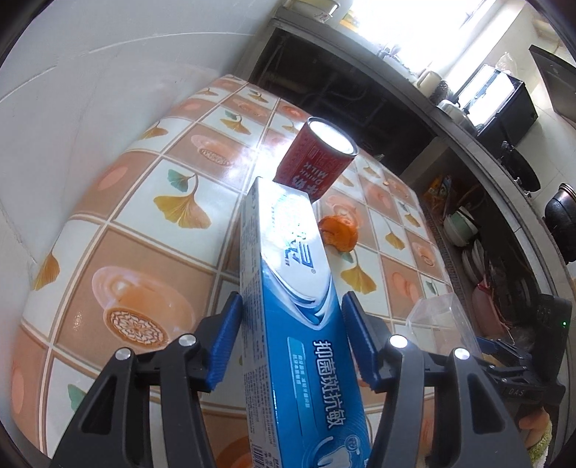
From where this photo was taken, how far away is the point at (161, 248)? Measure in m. Estimated at 0.148 m.
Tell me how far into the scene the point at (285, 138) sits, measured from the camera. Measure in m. I'd estimate 0.365 m.
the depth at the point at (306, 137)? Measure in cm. I'd estimate 20.7 cm.
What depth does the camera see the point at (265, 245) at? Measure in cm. 12.0 cm.
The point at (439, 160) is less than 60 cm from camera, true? No
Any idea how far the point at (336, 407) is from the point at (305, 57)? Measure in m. Just about 1.520 m.
